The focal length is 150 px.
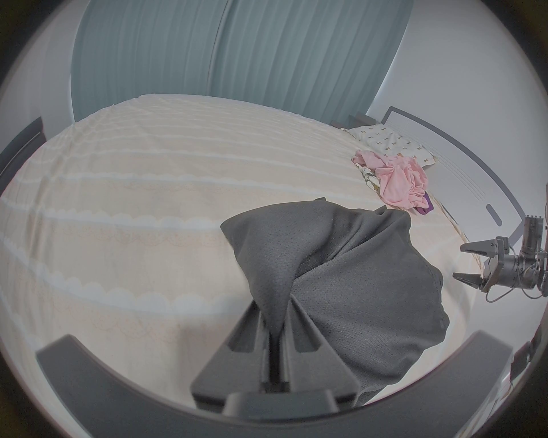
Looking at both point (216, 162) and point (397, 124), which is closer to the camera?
point (216, 162)

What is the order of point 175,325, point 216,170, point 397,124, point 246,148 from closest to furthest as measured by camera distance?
point 175,325 → point 216,170 → point 246,148 → point 397,124

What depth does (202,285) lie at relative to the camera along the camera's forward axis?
102 mm

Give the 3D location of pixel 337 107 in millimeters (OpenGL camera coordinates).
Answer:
(680, 1181, -1262)

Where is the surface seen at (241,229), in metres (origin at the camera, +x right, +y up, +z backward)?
(-0.026, -0.008, -0.119)

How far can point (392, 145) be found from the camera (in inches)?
32.04

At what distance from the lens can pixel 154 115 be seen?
328 millimetres

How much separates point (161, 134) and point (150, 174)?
0.545 ft

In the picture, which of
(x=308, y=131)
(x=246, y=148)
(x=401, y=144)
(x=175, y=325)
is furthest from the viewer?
(x=401, y=144)

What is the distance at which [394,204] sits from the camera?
0.300 metres

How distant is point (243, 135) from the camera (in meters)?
0.335

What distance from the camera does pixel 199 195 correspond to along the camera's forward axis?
16.3 centimetres

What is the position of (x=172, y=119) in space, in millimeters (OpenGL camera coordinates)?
(-291, 291, -325)

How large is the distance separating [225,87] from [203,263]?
148.9 centimetres

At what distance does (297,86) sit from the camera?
1.054 m

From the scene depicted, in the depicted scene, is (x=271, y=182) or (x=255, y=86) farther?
(x=255, y=86)

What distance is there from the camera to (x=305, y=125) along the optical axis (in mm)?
712

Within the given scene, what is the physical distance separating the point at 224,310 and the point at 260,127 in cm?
49.2

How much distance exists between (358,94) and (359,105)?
0.429ft

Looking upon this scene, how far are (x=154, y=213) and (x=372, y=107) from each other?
1.998m

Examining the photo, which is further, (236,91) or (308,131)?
(236,91)

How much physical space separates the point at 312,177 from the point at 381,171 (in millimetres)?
240

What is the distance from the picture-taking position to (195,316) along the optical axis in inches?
3.36
